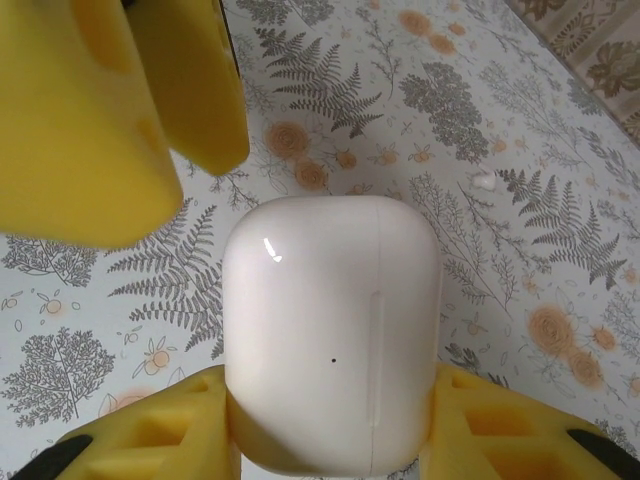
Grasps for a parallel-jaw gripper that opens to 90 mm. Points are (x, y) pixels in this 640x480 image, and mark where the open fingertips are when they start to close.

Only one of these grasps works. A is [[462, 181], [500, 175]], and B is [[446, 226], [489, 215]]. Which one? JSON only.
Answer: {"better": "A", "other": "misses"}

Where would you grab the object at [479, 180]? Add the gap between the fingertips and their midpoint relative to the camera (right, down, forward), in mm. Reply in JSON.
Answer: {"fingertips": [[466, 182], [497, 175]], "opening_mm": 39, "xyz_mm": [158, -60, 386]}

